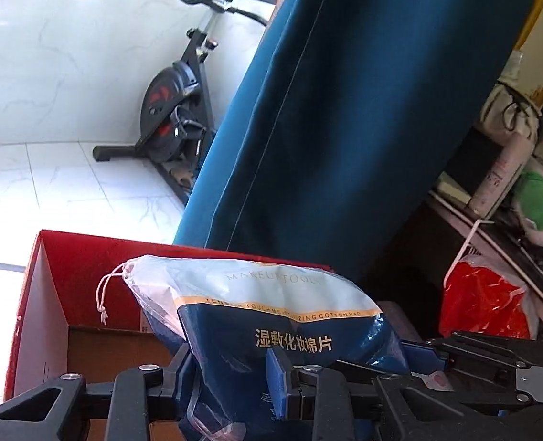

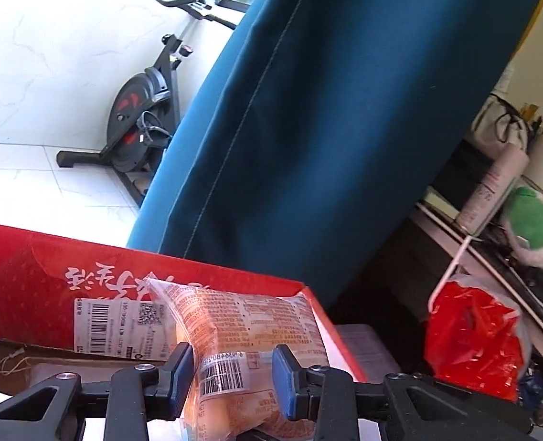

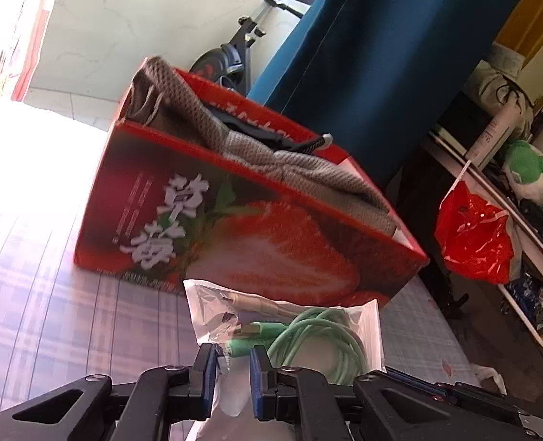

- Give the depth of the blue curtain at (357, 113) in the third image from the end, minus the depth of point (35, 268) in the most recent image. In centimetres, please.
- 13.7 centimetres
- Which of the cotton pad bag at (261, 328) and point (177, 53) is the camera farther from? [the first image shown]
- point (177, 53)
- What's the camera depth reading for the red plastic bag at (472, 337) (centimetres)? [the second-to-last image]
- ~34.6 centimetres
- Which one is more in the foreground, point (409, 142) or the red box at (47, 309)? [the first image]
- the red box at (47, 309)
